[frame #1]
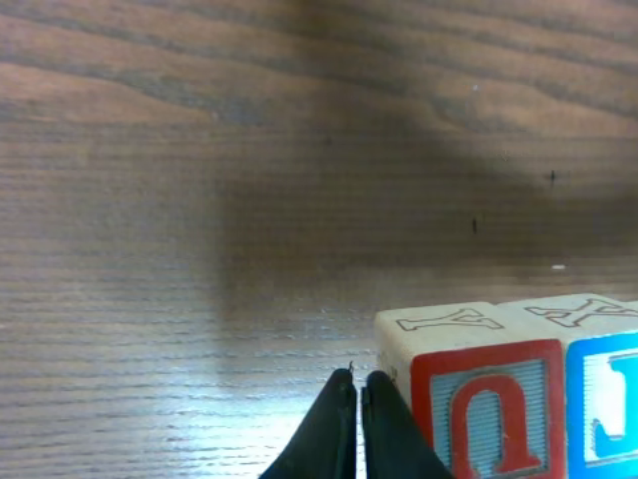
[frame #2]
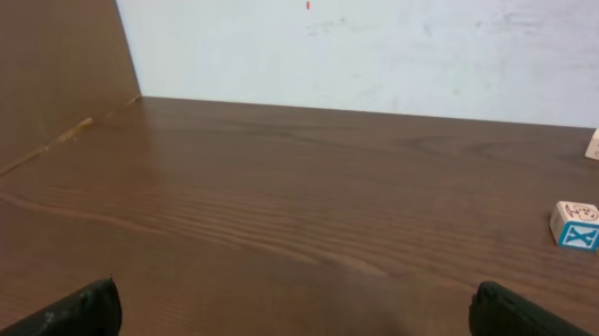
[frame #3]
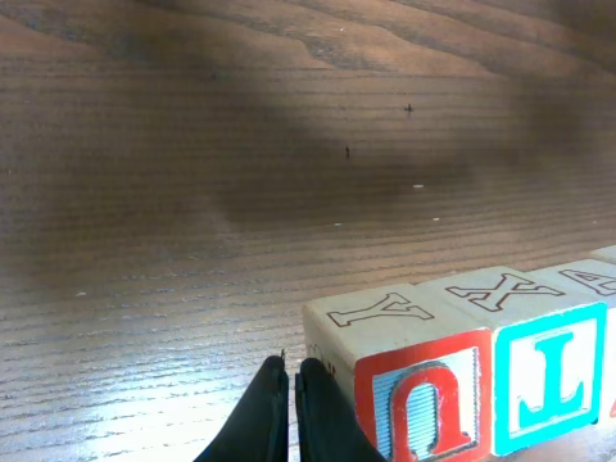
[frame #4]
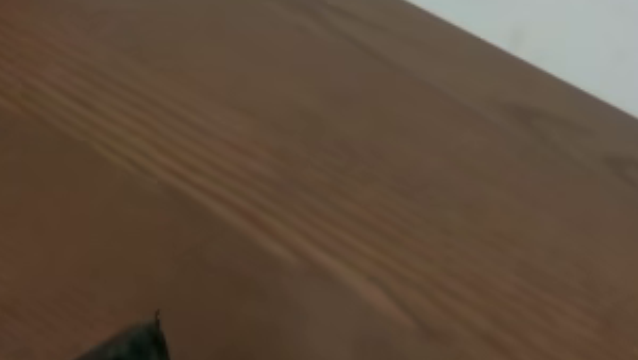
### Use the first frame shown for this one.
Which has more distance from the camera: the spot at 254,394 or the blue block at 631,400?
the spot at 254,394

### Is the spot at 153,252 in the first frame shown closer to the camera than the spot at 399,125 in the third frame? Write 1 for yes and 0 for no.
1

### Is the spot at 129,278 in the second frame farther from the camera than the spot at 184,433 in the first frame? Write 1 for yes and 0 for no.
1

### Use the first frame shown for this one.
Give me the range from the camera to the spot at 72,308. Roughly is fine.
roughly 6 inches

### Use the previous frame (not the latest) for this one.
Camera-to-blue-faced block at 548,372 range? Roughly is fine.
roughly 3 inches

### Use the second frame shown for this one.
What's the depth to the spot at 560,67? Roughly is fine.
roughly 20 inches

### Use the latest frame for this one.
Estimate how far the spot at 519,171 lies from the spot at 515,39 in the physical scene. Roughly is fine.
roughly 7 inches

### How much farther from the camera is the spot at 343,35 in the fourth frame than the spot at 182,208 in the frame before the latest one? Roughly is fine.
15 inches

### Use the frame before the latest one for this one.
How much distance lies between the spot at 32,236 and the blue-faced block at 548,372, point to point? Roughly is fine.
roughly 6 inches

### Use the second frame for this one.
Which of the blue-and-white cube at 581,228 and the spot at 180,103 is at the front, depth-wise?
the blue-and-white cube at 581,228

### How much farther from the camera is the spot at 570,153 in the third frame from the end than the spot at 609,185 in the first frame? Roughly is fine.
12 inches

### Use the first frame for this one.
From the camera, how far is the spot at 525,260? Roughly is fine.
roughly 6 inches

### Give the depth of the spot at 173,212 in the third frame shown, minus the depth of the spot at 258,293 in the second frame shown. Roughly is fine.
-6 inches

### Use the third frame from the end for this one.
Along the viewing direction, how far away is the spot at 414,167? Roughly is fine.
roughly 18 inches

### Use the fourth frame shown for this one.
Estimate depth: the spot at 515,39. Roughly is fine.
roughly 23 inches

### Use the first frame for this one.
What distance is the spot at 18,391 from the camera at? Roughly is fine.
roughly 6 inches

